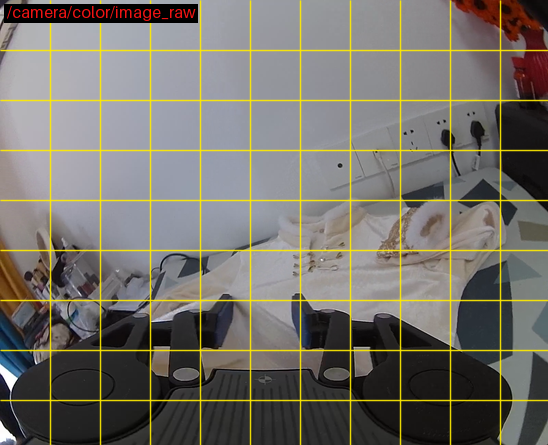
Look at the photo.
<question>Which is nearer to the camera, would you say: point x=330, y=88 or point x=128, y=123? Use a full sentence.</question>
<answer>Comparing point x=330, y=88 with point x=128, y=123, the nearer to the camera is point x=330, y=88.</answer>
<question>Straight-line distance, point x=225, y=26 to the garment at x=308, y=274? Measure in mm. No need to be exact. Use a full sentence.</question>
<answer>The direct distance between point x=225, y=26 and the garment at x=308, y=274 works out to 533 mm.</answer>
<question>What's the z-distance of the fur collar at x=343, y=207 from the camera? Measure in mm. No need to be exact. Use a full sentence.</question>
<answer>Seen from the camera, the fur collar at x=343, y=207 lies at a depth of 461 mm.</answer>
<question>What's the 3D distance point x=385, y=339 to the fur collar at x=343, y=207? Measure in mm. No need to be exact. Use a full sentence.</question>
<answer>Measured in 3D, the distance from point x=385, y=339 to the fur collar at x=343, y=207 is 417 mm.</answer>
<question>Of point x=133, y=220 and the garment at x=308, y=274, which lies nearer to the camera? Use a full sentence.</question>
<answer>From the camera's viewpoint, the closer of point x=133, y=220 and the garment at x=308, y=274 is the garment at x=308, y=274.</answer>
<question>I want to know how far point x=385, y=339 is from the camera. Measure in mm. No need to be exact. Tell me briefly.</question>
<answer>The depth of point x=385, y=339 is 69 mm.</answer>
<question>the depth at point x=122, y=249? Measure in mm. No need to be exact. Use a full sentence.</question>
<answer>In this image, the depth of point x=122, y=249 is roughly 852 mm.</answer>
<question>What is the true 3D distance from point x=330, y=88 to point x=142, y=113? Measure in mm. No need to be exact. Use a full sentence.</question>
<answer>In the real scene, point x=330, y=88 and point x=142, y=113 are separated by 461 mm, point to point.</answer>
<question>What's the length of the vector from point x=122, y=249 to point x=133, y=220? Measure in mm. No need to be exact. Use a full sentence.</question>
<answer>The direct distance between point x=122, y=249 and point x=133, y=220 works out to 169 mm.</answer>
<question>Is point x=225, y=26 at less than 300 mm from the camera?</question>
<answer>No</answer>
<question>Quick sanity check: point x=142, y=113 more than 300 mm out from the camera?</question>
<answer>Yes</answer>
